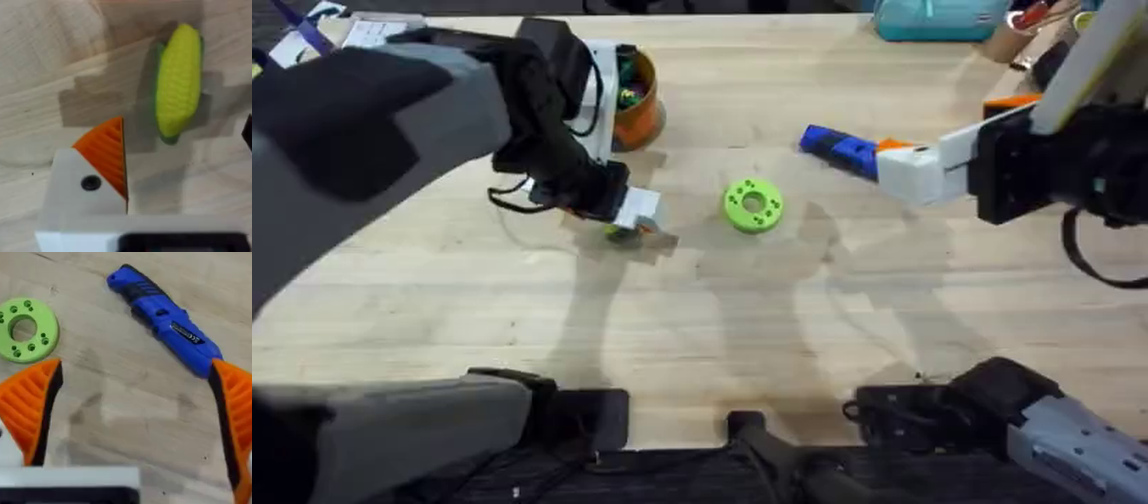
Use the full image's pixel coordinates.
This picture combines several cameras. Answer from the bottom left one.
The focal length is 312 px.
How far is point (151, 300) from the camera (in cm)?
41.8
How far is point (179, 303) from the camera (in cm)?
46.4
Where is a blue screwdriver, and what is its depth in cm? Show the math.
Position in the image: (164, 322)
Endpoints: (153, 332), (178, 306)
Span in the image = sqrt((178 - 153)^2 + (332 - 306)^2) = 36 px
Actual span: about 4.8 cm
Depth = focal length * actual span / span in the image = 312 * 4.8 / 36 = 41.6 cm
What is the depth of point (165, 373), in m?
0.44
